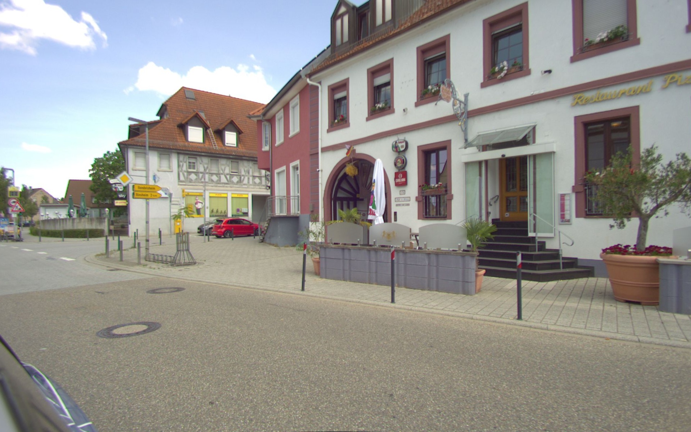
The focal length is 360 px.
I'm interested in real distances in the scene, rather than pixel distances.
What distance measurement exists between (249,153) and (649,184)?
110 ft

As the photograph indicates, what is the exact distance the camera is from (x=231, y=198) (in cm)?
3467

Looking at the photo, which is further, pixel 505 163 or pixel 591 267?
pixel 505 163

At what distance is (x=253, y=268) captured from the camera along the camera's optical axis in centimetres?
1046

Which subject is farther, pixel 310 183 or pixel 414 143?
pixel 310 183

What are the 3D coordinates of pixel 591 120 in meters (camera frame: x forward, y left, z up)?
(8.89, -6.23, 2.26)

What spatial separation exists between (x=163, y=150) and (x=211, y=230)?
1083cm

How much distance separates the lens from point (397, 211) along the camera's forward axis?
12.8m

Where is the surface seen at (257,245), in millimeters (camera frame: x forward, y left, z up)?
(18197, 4173, -1520)

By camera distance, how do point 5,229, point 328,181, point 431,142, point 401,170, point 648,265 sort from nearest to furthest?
point 648,265
point 431,142
point 401,170
point 328,181
point 5,229

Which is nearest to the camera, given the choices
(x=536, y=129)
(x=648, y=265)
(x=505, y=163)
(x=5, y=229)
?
(x=648, y=265)

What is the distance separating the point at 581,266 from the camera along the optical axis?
345 inches

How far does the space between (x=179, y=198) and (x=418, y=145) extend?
25.8m

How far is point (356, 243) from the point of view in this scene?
8.59 m

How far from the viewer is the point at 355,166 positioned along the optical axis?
47.4ft

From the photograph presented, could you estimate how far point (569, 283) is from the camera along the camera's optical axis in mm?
7821

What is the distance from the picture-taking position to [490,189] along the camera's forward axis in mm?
10752

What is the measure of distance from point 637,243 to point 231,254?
12908 mm

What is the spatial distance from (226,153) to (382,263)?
97.1ft

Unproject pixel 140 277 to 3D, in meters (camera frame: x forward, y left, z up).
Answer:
(9.61, 5.33, -1.62)

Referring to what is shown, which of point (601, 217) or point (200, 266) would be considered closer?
point (601, 217)

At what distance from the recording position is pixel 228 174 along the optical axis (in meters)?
34.7

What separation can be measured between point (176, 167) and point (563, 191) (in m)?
30.4
